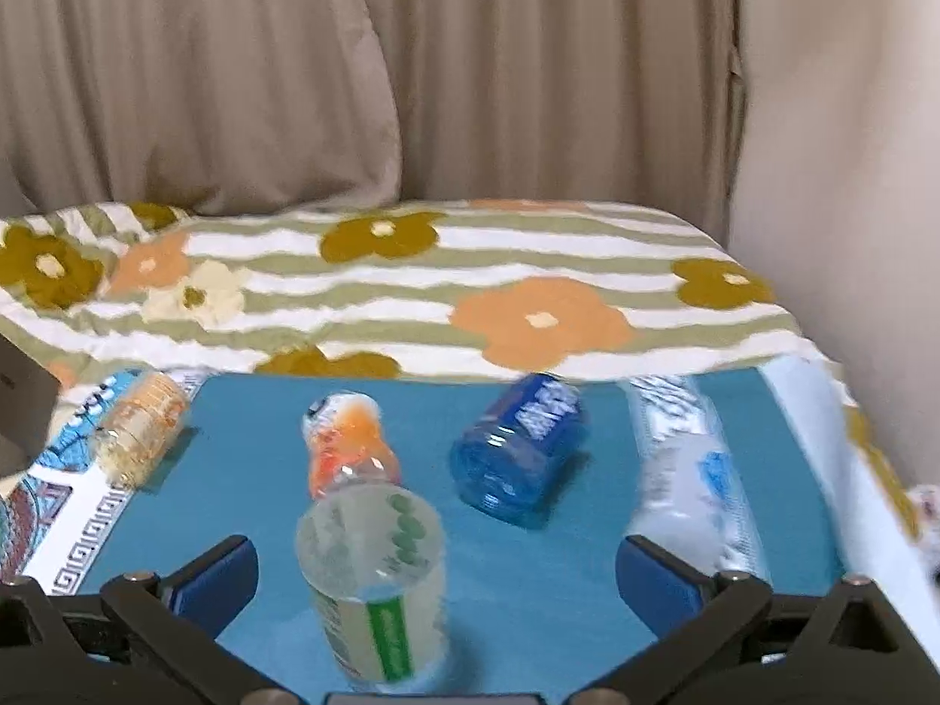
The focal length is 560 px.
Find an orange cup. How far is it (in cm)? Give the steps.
Position in the image: (346, 443)
Endpoints: (307, 450), (384, 435)
Apparent size = √((384 - 307)² + (450 - 435)²) = 78 px
Actual size ≈ 5.0 cm
Distance from the camera = focal length × actual size / apparent size = 560 × 5.0 / 78 = 35.9 cm
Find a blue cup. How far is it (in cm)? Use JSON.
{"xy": [519, 447], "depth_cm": 33.2}
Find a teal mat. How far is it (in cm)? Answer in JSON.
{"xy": [523, 594], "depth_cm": 31.6}
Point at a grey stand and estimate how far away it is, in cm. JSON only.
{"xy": [0, 405], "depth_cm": 67.5}
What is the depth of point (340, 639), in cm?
22.9
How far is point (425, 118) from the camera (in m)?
1.32
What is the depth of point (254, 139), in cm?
133.0
